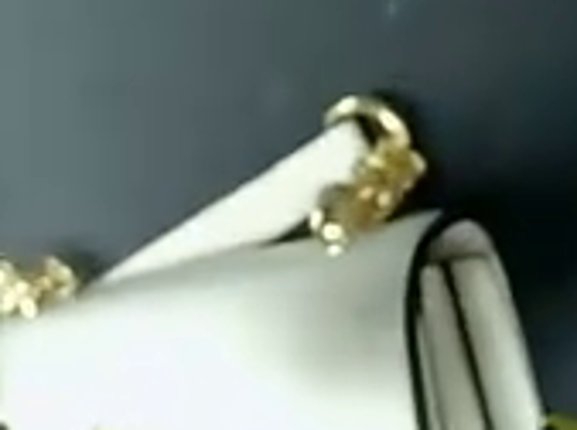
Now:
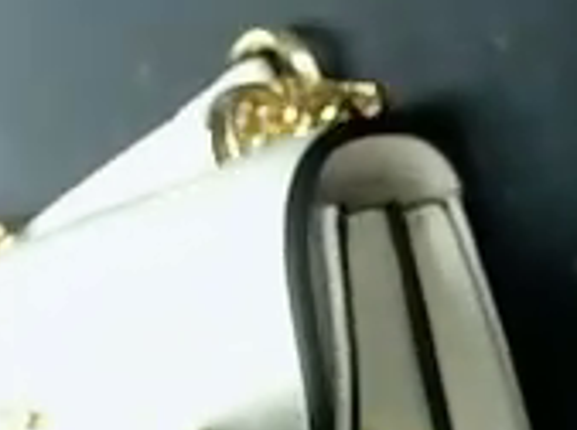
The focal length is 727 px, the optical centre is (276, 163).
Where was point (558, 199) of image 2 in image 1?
out of view
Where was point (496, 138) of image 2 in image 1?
out of view
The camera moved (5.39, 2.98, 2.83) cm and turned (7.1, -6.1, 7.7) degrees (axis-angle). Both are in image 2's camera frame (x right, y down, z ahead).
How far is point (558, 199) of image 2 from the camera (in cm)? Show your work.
In image 1: out of view, so can't triangulate
Depth by eye ≈ 10.9 cm
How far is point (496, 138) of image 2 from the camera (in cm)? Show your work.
In image 1: out of view, so can't triangulate
Depth by eye ≈ 11.6 cm
